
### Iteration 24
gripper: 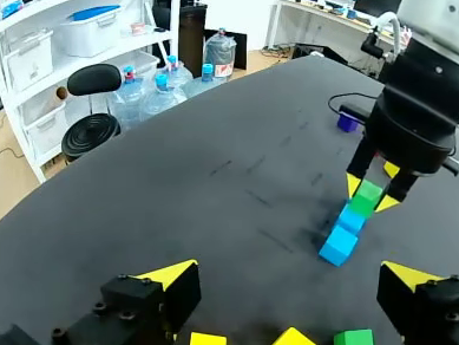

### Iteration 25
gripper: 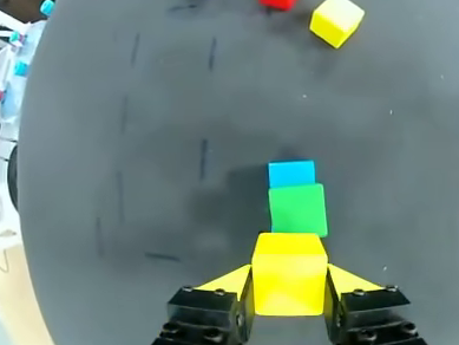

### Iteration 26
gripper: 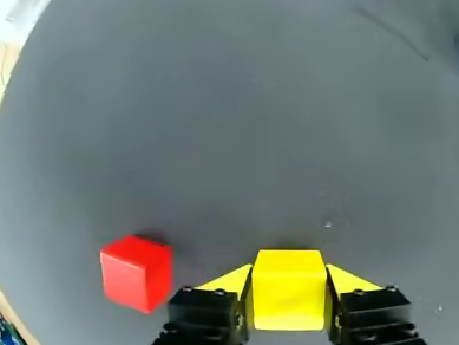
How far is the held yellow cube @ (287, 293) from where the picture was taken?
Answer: Approx. 0.090 m
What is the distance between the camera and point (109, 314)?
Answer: Approx. 0.159 m
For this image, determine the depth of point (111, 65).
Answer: Approx. 0.143 m
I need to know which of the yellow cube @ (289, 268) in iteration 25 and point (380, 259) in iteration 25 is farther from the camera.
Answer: Point (380, 259) in iteration 25
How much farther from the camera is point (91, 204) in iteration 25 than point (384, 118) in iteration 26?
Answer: 0.123 m
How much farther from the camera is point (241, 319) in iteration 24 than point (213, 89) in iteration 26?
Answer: 0.090 m
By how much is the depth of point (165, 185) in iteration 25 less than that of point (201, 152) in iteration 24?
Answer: 0.171 m
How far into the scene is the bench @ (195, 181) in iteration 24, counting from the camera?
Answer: Approx. 0.340 m
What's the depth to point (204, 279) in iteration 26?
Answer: Approx. 0.134 m
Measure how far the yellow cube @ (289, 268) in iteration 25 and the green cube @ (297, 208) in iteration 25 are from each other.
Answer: Approx. 0.044 m
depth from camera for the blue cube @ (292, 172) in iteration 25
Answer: Approx. 0.159 m
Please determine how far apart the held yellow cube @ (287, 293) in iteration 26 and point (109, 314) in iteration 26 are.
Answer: Approx. 0.155 m
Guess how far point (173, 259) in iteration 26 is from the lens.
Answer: Approx. 0.138 m
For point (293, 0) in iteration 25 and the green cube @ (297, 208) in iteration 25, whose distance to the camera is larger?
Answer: Point (293, 0) in iteration 25
